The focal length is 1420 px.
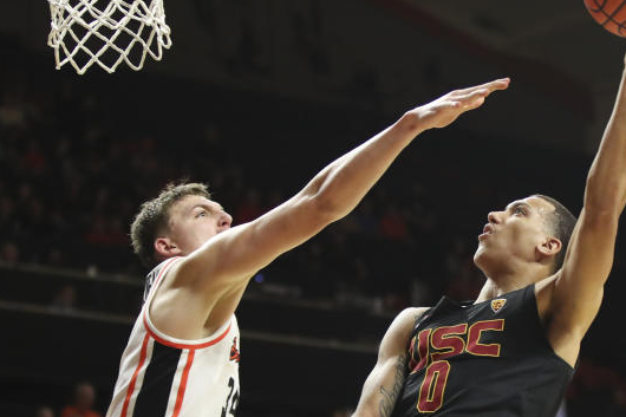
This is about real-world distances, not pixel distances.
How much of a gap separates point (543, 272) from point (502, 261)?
0.14 metres

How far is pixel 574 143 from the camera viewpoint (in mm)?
22458

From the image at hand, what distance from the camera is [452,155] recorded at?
2110 centimetres

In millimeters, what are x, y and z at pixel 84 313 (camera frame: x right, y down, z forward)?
(-1951, 897, 12170)

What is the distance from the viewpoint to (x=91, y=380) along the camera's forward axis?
11921 millimetres

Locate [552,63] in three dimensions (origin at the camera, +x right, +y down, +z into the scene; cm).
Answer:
(363, -220, 2154)

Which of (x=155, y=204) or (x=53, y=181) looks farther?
(x=53, y=181)

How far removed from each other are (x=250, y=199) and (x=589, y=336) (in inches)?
182

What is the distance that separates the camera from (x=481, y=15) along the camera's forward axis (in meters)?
20.1

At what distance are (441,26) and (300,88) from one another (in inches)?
86.9

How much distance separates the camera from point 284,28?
2053 cm

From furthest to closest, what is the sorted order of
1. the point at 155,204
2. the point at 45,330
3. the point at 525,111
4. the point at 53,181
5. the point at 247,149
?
the point at 525,111 > the point at 247,149 > the point at 53,181 > the point at 45,330 > the point at 155,204

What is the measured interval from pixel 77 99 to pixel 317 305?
4.99 meters

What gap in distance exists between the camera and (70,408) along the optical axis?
1093cm

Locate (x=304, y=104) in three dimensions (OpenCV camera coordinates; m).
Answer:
(-0.13, -1.48, 20.25)

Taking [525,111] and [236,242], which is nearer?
[236,242]

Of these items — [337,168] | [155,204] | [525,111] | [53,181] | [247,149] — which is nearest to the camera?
[337,168]

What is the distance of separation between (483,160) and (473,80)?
1.32 m

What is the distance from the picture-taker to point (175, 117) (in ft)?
61.6

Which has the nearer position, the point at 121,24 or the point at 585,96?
the point at 121,24

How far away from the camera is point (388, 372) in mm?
4147

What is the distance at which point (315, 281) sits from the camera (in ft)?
49.6

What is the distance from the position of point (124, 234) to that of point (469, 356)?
1088cm
